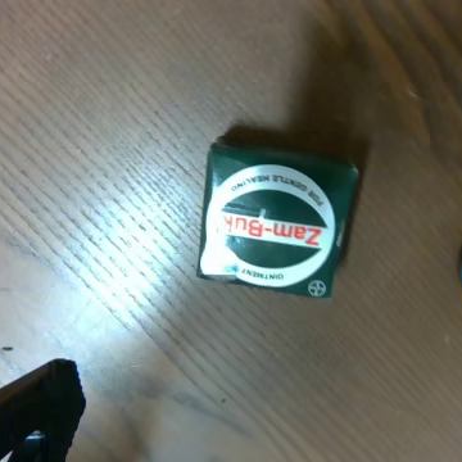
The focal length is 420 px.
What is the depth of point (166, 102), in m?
0.192
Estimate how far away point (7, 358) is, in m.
0.242
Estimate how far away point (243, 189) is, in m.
0.177
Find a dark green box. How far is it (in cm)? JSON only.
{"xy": [279, 199], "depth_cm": 17.6}
